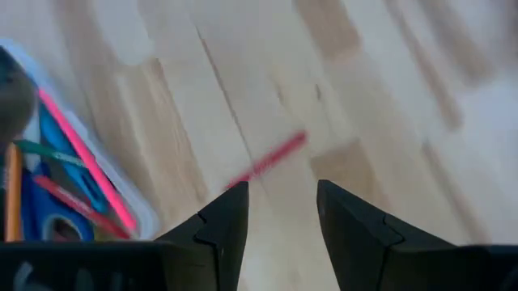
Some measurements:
**Align with the red marker at (60, 193): left or right?**
Left!

**If the hand keeps moving straight where it points, how far until the fingertips are level with the red marker at (60, 193)?**
8.5 cm forward.

